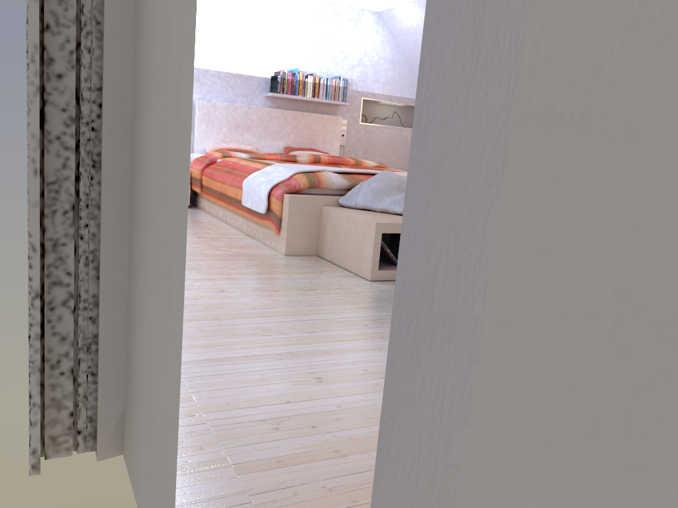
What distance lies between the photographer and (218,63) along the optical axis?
19.7 ft

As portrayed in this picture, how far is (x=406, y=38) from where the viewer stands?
6.67m

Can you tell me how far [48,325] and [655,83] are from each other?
111 cm

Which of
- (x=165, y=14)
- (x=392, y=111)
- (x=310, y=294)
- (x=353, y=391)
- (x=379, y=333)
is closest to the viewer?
(x=165, y=14)

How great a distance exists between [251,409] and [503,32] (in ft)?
3.55

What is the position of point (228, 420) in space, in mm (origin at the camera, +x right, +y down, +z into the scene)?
(-265, 398, 1402)

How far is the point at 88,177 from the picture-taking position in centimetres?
112

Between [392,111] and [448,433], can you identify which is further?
[392,111]

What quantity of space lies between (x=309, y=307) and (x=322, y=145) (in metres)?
4.44

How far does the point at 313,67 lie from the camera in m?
6.49

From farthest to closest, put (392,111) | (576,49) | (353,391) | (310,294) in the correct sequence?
(392,111) → (310,294) → (353,391) → (576,49)

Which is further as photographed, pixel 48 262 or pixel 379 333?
pixel 379 333

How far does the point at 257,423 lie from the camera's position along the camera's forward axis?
4.59 feet

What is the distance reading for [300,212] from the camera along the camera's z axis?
3.45m

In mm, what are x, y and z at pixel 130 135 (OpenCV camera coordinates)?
(-392, -224, 1105)

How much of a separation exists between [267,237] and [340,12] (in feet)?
12.5

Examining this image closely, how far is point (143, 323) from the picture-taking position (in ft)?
3.27

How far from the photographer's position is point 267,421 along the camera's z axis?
55.6 inches

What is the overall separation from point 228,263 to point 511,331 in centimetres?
248

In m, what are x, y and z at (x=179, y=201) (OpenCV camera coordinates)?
(-0.20, -0.07, 0.75)

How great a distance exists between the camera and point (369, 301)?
262 centimetres

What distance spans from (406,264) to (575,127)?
0.31 metres

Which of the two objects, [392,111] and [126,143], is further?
[392,111]
